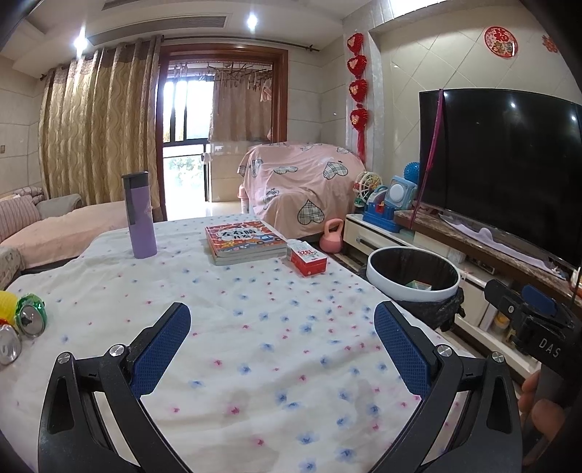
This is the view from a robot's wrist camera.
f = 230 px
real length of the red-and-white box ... 9.1 cm
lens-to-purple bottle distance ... 39.2 cm
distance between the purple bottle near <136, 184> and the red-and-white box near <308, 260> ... 38.4 cm
